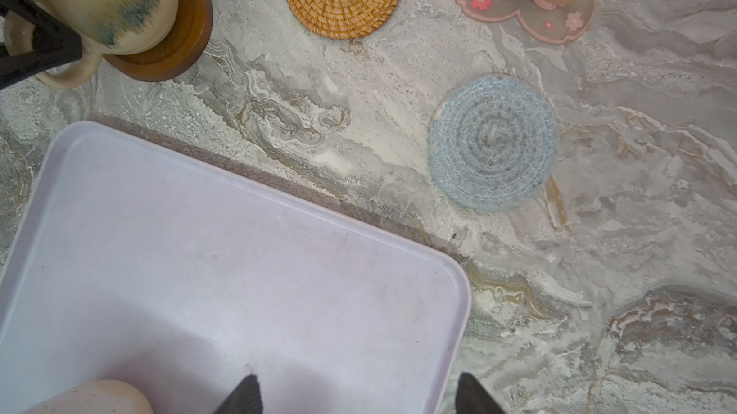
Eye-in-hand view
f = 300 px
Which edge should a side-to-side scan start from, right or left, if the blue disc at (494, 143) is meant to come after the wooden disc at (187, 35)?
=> left
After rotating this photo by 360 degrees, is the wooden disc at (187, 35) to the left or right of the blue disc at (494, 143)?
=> left
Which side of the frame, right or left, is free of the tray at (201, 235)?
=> right
